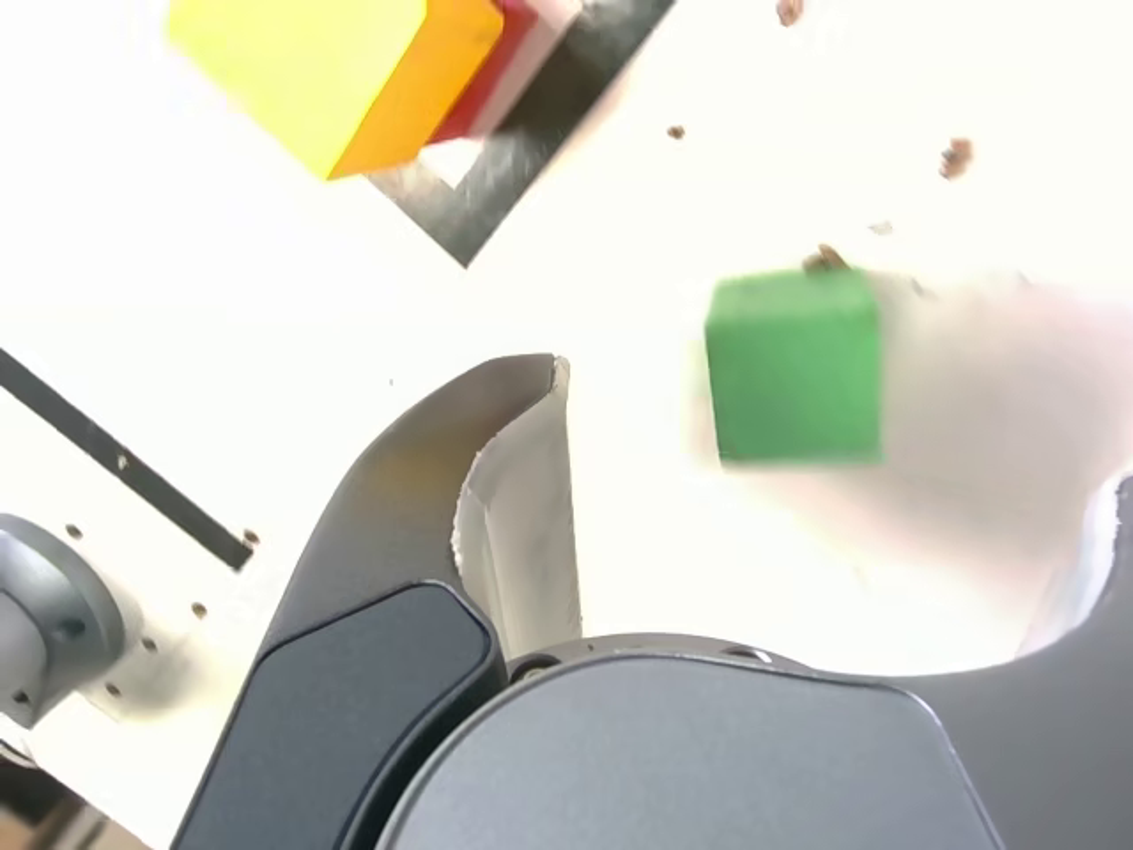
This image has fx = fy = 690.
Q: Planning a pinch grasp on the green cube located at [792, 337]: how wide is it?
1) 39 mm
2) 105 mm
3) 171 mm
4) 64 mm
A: 1)
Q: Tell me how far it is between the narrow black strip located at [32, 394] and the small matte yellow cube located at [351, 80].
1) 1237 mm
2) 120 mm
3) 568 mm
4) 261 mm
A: 4)
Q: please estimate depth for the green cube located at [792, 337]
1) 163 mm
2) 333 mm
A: 1)
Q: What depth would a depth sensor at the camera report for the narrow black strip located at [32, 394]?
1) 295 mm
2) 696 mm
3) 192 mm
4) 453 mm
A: 1)
